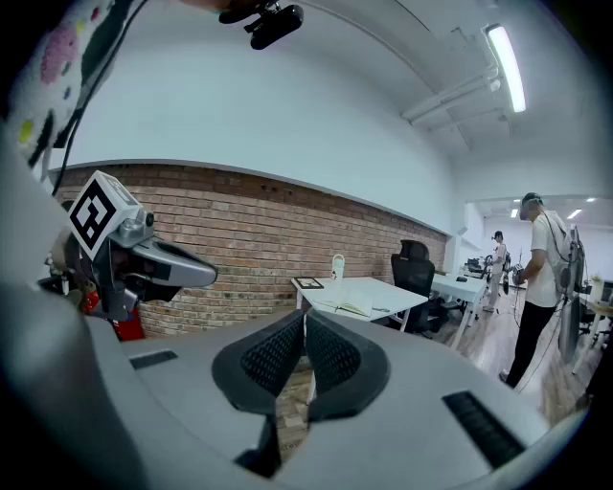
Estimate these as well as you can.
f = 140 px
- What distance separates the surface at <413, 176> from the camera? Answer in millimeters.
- 1376 mm
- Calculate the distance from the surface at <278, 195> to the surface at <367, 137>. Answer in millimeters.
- 984 mm
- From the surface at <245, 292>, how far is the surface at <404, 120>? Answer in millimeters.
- 2612 mm
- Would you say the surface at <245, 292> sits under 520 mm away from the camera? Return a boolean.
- False
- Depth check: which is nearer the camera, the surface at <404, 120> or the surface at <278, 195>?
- The surface at <278, 195>
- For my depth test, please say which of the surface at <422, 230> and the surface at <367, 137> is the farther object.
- The surface at <422, 230>
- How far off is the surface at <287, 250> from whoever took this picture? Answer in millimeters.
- 1031 mm
